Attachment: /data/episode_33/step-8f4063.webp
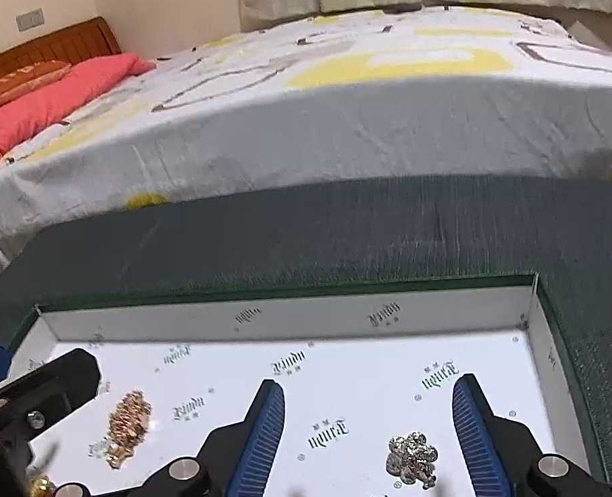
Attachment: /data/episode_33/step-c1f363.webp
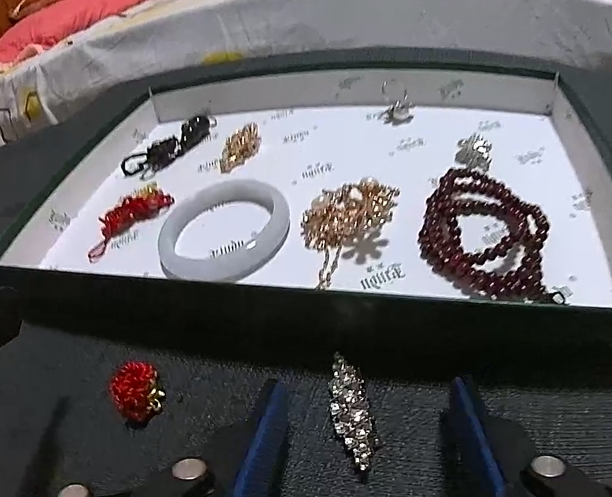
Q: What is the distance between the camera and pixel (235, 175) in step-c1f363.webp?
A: 247 millimeters
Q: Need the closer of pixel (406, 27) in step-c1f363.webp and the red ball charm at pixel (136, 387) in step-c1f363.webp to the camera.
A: The red ball charm at pixel (136, 387) in step-c1f363.webp
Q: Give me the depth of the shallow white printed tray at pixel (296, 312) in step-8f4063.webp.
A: 209 millimeters
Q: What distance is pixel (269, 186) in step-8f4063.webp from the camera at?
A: 445 millimeters
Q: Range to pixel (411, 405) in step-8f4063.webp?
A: 169 millimeters
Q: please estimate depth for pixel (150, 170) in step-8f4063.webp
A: 495 millimeters
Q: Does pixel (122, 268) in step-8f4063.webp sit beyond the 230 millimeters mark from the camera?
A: Yes
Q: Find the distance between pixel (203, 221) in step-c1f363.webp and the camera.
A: 218 millimeters
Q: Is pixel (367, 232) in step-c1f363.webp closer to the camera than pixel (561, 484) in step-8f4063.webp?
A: No
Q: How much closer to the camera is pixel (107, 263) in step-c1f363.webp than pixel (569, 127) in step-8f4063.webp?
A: 112 millimeters
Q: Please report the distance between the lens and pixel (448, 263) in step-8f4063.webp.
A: 266 millimeters
